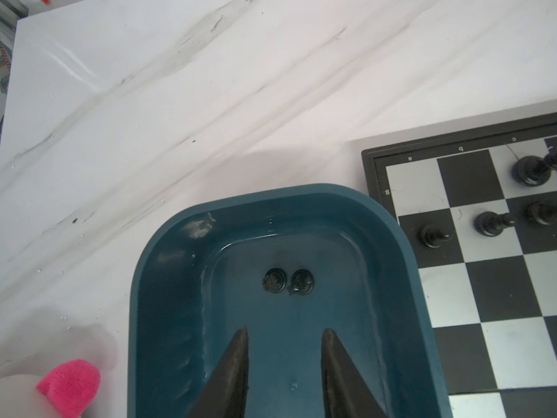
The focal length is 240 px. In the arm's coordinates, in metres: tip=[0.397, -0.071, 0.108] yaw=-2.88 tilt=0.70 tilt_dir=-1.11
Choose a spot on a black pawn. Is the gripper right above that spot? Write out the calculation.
Black pawn: at (491, 223)
Spot straight below the gripper: (303, 306)
Offset right in the image ≈ 0.125 m
Offset up in the image ≈ 0.053 m
Image right, in the arm's axes = (cos(yaw), sin(yaw)) = (cos(-2.88), sin(-2.88)) = (-0.966, -0.259)
Image up, in the arm's axes = (-sin(yaw), cos(yaw)) = (0.259, -0.966)
Move = offset right * image right + offset up * image up = 0.125 * (-0.966, -0.259) + 0.053 * (0.259, -0.966) = (-0.107, -0.084) m
Goal = tip + move = (0.397, -0.071) + (-0.107, -0.084) = (0.290, -0.155) m
Length of the move = sqrt((-0.107)^2 + (-0.084)^2) = 0.136 m
Lined up (within 0.02 m)? 0.136 >= 0.02, so no
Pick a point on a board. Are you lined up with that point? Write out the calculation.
Board: at (527, 292)
Spot straight below the gripper: (303, 306)
Offset right in the image ≈ 0.144 m
Offset up in the image ≈ 0.012 m
Image right, in the arm's axes = (cos(yaw), sin(yaw)) = (cos(-2.88), sin(-2.88)) = (-0.966, -0.259)
Image up, in the arm's axes = (-sin(yaw), cos(yaw)) = (0.259, -0.966)
Move = offset right * image right + offset up * image up = 0.144 * (-0.966, -0.259) + 0.012 * (0.259, -0.966) = (-0.136, -0.049) m
Goal = tip + move = (0.397, -0.071) + (-0.136, -0.049) = (0.261, -0.120) m
Length of the move = sqrt((-0.136)^2 + (-0.049)^2) = 0.145 m
Lined up (within 0.02 m)? 0.145 >= 0.02, so no
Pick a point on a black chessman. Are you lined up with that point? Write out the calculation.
Black chessman: at (531, 171)
Spot straight below the gripper: (303, 306)
Offset right in the image ≈ 0.153 m
Offset up in the image ≈ 0.084 m
Image right, in the arm's axes = (cos(yaw), sin(yaw)) = (cos(-2.88), sin(-2.88)) = (-0.966, -0.259)
Image up, in the arm's axes = (-sin(yaw), cos(yaw)) = (0.259, -0.966)
Move = offset right * image right + offset up * image up = 0.153 * (-0.966, -0.259) + 0.084 * (0.259, -0.966) = (-0.126, -0.121) m
Goal = tip + move = (0.397, -0.071) + (-0.126, -0.121) = (0.271, -0.192) m
Length of the move = sqrt((-0.126)^2 + (-0.121)^2) = 0.175 m
Lined up (within 0.02 m)? 0.175 >= 0.02, so no
